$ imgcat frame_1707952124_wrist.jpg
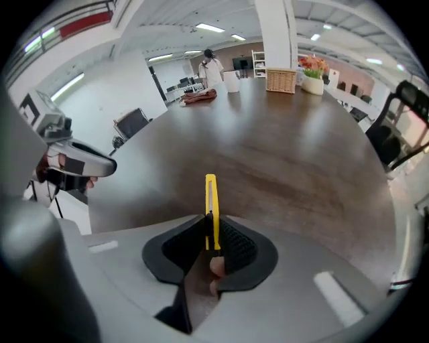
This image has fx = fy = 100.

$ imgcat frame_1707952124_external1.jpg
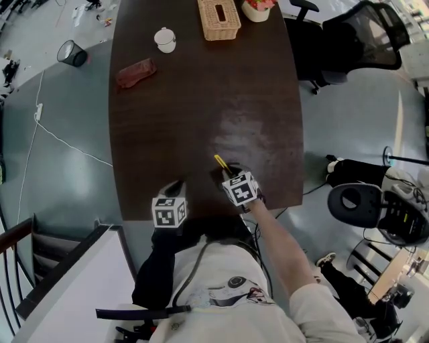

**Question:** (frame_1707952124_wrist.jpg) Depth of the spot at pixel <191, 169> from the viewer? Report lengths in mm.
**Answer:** 154

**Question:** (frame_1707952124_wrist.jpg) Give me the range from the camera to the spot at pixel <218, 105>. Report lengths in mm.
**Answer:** 303

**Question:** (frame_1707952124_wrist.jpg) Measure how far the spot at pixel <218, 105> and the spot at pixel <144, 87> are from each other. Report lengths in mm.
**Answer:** 3872

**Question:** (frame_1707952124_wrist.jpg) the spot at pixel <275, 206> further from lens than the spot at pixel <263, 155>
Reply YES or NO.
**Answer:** NO

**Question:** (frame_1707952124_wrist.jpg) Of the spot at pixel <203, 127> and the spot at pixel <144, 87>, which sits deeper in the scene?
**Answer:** spot at pixel <144, 87>

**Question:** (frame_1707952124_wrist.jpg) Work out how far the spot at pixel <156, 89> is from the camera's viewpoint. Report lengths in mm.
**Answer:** 2671

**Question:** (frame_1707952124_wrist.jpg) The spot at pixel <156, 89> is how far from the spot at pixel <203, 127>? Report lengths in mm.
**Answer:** 4083

